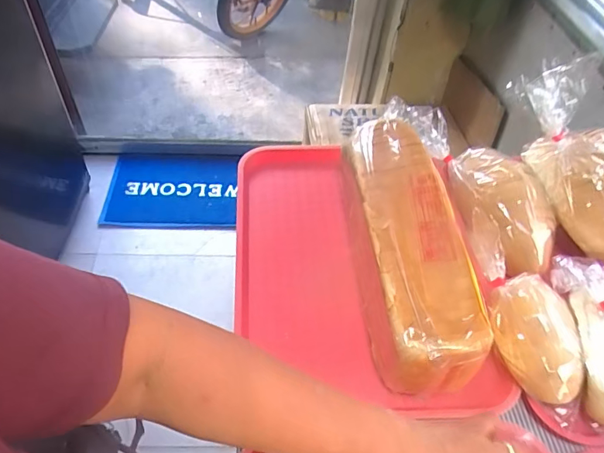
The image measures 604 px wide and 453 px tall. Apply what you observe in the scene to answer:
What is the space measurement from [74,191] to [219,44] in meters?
1.209

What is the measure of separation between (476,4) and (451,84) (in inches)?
9.17

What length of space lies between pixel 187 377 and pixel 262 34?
2.435 metres

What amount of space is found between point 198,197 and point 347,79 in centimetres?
63.8

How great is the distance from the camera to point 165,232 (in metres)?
1.515

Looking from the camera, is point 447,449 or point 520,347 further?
point 520,347

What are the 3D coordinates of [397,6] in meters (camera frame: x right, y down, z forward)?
(0.241, -0.565, 1.186)

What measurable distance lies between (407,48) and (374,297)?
3.048 ft

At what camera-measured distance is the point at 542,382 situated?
0.459 meters

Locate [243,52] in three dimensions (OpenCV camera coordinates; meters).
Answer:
(-0.315, -0.918, 2.392)

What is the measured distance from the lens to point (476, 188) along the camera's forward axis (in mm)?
602

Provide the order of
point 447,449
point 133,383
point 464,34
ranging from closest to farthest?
1. point 133,383
2. point 447,449
3. point 464,34

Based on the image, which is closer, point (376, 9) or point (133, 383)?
point (133, 383)

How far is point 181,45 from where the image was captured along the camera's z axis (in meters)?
2.346

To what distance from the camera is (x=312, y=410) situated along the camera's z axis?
0.326 metres

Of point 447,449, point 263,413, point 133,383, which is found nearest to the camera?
point 133,383

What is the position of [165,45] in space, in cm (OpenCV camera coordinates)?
(-74.7, -98.6, 243.4)

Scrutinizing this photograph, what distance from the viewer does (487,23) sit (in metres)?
1.081

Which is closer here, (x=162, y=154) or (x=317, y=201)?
(x=317, y=201)

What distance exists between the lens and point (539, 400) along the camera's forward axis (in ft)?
1.560

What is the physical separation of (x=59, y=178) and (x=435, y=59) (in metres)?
1.300

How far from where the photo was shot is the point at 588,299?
50.8 cm

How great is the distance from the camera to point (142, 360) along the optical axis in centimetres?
28.7
